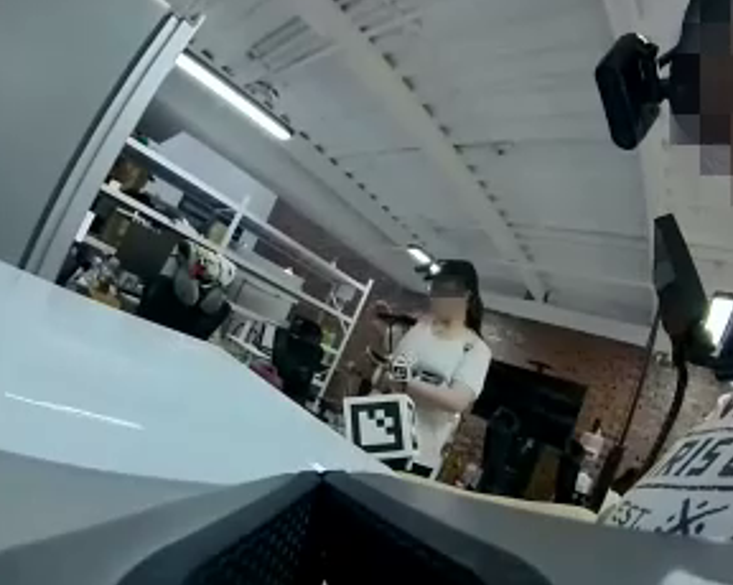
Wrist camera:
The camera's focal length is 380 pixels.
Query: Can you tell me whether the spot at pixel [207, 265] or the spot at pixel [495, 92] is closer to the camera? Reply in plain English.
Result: Closer: the spot at pixel [207, 265]
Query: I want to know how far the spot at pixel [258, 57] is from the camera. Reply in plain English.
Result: The spot at pixel [258, 57] sits about 9.0 ft away.
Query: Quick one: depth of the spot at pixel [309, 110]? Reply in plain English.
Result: The camera is 10.8 ft from the spot at pixel [309, 110].
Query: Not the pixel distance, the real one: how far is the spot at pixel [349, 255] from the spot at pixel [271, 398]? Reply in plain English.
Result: Just about 14.5 ft.
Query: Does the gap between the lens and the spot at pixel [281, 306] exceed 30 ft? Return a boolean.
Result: False
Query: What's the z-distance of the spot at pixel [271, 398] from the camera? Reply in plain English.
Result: 1.0 ft, roughly.
